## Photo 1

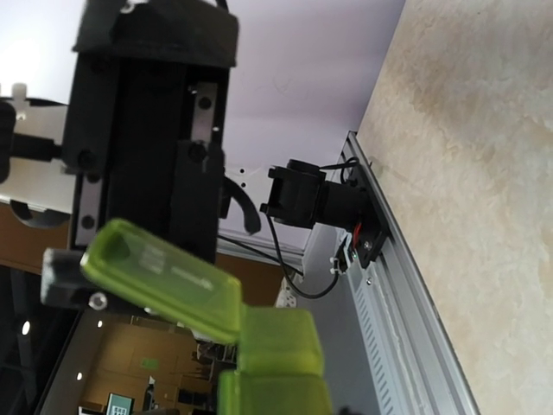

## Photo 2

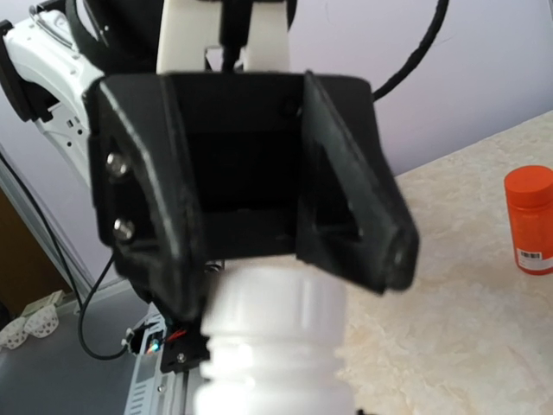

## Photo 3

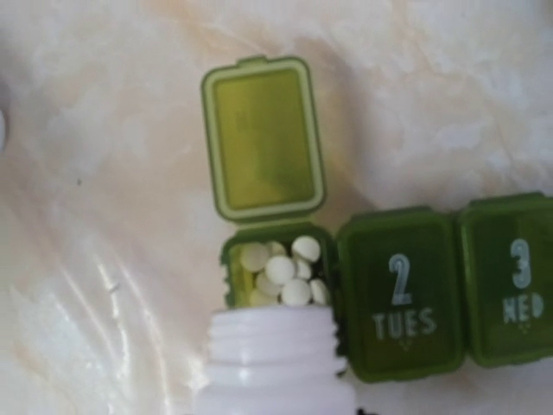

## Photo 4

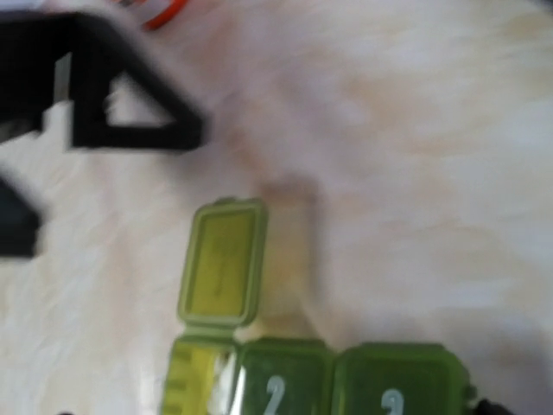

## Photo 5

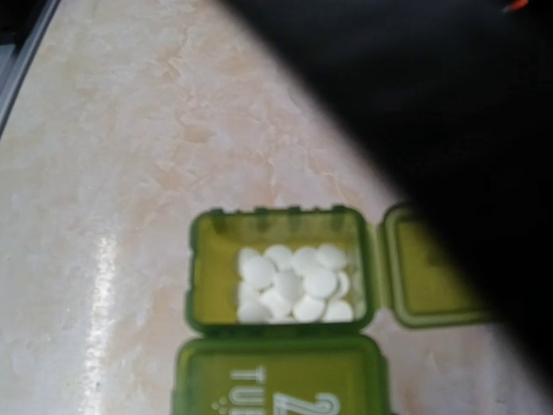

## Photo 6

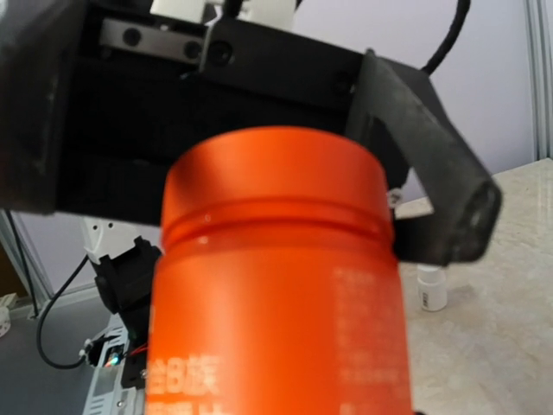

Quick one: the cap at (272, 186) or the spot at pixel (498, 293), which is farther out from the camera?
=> spot at pixel (498, 293)
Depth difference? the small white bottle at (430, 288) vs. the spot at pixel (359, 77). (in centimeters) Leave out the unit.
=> 34.8
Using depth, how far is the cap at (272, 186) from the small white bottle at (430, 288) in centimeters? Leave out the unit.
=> 46.1
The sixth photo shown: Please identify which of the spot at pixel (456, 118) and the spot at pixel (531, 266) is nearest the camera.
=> spot at pixel (531, 266)
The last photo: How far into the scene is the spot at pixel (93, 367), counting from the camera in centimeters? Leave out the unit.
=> 55.8
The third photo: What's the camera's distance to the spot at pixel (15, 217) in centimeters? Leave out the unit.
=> 14.3
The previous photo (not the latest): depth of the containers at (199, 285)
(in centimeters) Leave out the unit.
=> 9.3
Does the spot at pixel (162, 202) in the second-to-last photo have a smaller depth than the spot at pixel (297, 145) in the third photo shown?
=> no
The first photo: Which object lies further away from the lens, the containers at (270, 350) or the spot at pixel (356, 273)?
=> spot at pixel (356, 273)
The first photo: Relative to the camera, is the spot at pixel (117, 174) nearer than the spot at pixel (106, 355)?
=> yes
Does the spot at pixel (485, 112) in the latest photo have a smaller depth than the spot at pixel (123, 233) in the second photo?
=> no
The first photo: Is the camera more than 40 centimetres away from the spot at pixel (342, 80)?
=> yes
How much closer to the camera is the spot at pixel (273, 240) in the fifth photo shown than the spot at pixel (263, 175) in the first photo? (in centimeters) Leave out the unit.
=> 46.4
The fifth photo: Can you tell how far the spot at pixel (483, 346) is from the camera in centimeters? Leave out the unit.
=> 20.9
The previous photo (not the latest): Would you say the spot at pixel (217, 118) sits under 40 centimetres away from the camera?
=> yes
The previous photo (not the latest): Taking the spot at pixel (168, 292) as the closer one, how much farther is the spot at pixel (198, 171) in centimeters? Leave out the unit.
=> 3.9
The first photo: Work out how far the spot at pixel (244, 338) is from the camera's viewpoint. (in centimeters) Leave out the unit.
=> 10.9
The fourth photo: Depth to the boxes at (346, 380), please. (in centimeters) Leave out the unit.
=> 9.7
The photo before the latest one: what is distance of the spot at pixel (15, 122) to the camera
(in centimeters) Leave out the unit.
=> 28.5
